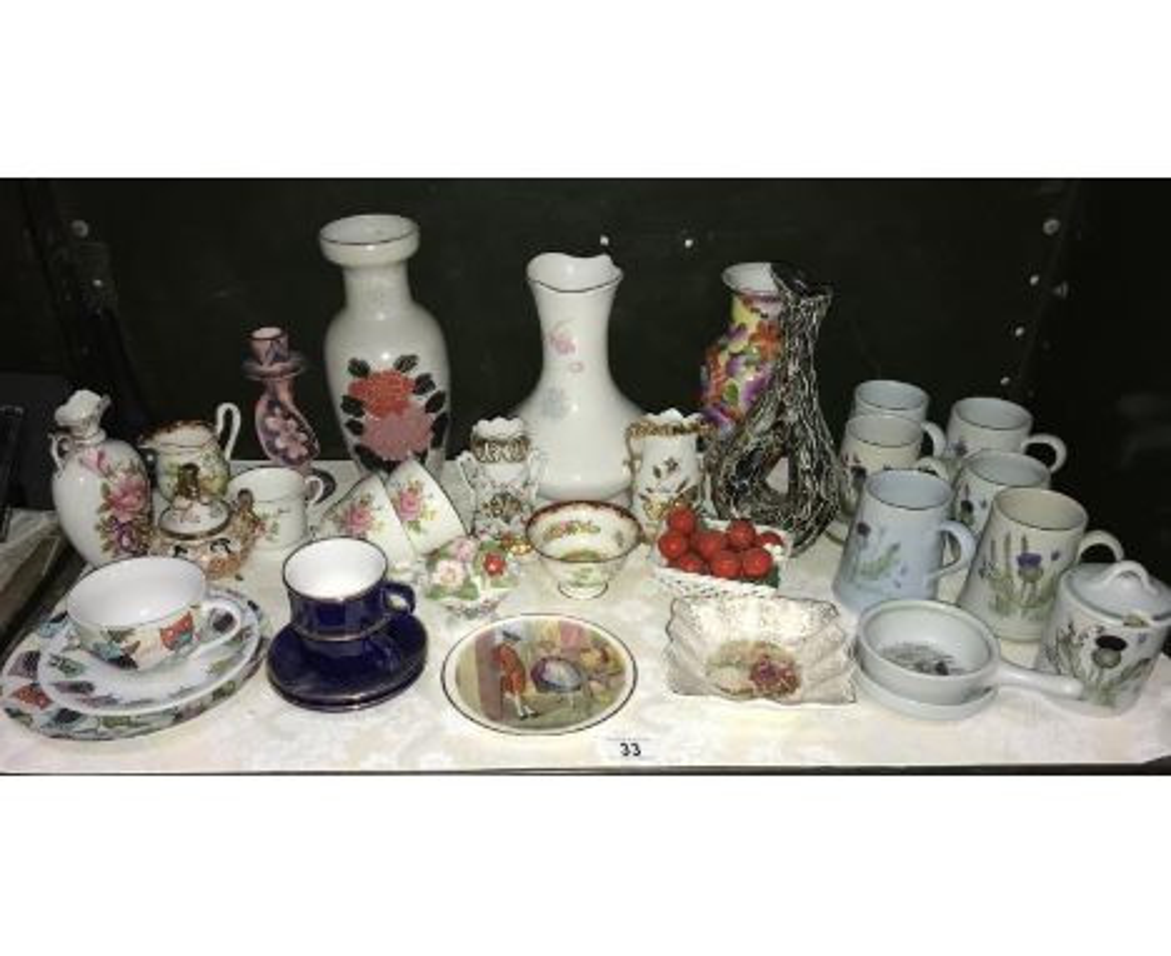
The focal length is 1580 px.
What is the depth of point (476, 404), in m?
1.416
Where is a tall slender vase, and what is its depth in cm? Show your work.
Location: (784, 431)
Opposite edges: (794, 551), (801, 276)
Size in the image = sqrt((801 - 794)^2 + (551 - 276)^2) = 275 px
Actual size: about 21.6 cm
Distance = focal length * actual size / size in the image = 1580 * 21.6 / 275 = 124.1 cm
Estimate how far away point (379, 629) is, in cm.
113.5
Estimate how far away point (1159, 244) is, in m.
1.170
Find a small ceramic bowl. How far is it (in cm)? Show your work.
Location: (942, 654)
Opposite edges: (859, 631), (1079, 691)
Size in the image = sqrt((1079 - 859)^2 + (691 - 631)^2) = 228 px
Actual size: about 16.6 cm
Distance = focal length * actual size / size in the image = 1580 * 16.6 / 228 = 115.0 cm
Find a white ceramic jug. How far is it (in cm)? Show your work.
Location: (576, 381)
Opposite edges: (569, 256), (584, 496)
Size in the image = sqrt((584 - 569)^2 + (496 - 256)^2) = 240 px
Actual size: about 19.3 cm
Distance = focal length * actual size / size in the image = 1580 * 19.3 / 240 = 127.1 cm
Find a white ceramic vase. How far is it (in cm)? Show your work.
Location: (384, 349)
Opposite edges: (364, 216), (401, 461)
Size in the image = sqrt((401 - 364)^2 + (461 - 216)^2) = 248 px
Actual size: about 19.9 cm
Distance = focal length * actual size / size in the image = 1580 * 19.9 / 248 = 126.8 cm
